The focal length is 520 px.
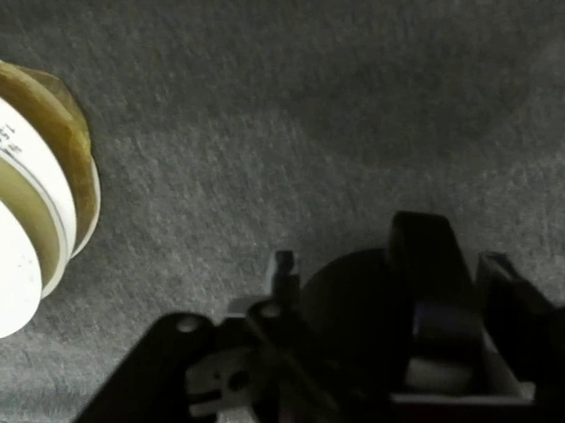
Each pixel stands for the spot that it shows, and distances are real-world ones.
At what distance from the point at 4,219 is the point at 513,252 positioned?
0.20m

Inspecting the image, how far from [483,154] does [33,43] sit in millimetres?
176

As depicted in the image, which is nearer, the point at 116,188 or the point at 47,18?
the point at 47,18

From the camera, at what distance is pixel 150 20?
193mm

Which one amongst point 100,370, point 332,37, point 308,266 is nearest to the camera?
point 332,37

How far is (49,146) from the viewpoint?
19.9cm

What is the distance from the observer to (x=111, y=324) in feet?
0.85

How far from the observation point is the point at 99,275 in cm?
24.8

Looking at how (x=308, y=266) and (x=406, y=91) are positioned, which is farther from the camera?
(x=308, y=266)

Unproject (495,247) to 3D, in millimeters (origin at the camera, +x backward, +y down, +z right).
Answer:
(-216, 15, 90)

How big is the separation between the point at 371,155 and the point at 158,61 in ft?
0.29

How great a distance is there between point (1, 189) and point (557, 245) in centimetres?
21.5

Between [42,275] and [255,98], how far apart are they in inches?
4.13

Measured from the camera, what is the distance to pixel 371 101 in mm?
196

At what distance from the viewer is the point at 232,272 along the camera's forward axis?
0.783ft

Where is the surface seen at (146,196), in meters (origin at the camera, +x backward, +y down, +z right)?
(-0.226, -0.006, -0.058)

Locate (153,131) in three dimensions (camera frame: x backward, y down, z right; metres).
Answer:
(-0.212, -0.032, -0.051)

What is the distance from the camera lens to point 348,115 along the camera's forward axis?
200 millimetres

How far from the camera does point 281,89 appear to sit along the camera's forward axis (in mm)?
198

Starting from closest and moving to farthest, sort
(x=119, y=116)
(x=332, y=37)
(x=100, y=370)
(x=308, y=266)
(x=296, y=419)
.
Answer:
1. (x=296, y=419)
2. (x=332, y=37)
3. (x=119, y=116)
4. (x=308, y=266)
5. (x=100, y=370)

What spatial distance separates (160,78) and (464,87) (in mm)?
113

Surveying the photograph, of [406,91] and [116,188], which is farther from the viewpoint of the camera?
[116,188]

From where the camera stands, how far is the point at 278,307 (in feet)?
0.40
